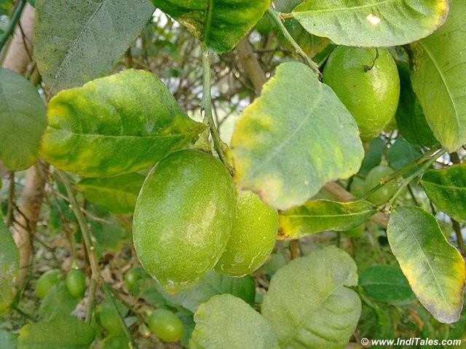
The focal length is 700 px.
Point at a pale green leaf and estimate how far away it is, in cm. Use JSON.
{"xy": [115, 125], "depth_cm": 28.2}
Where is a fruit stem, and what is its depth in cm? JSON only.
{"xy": [208, 106], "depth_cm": 31.4}
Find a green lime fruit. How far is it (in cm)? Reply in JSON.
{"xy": [183, 218], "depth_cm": 29.5}
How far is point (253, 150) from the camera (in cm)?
25.3
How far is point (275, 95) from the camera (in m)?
0.27
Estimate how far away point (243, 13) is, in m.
0.30
